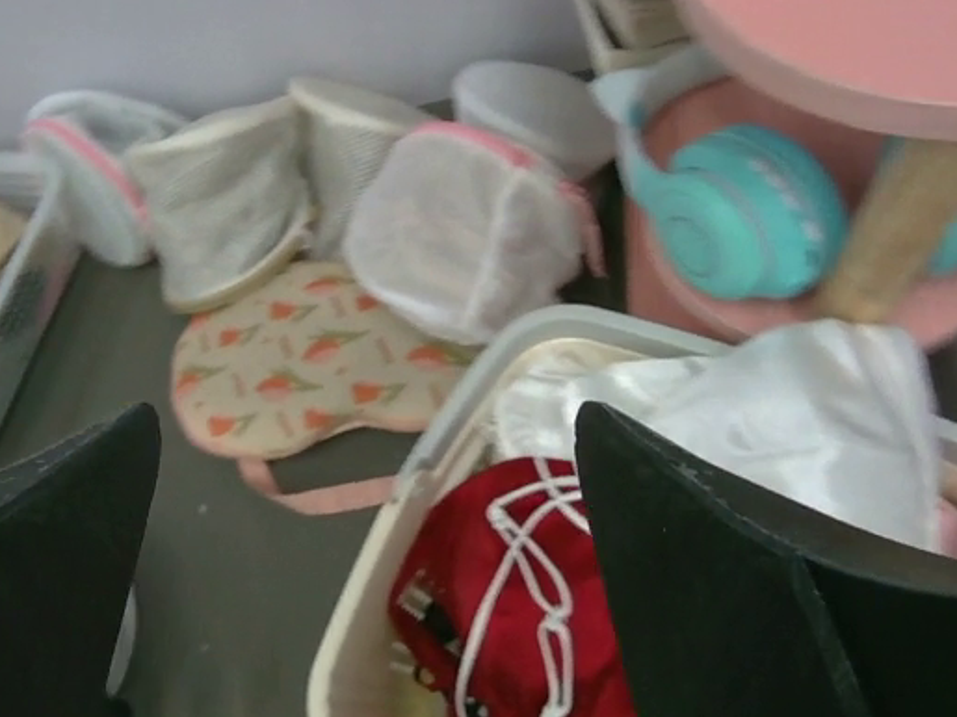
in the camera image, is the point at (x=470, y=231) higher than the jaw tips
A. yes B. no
A

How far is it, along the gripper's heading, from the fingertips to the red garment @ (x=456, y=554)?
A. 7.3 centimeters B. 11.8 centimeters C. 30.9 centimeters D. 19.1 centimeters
A

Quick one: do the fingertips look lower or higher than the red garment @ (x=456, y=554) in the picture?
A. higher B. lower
A

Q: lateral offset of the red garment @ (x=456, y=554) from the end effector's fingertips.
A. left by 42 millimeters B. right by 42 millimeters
B

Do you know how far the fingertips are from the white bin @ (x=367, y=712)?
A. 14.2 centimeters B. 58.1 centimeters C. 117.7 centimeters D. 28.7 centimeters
D

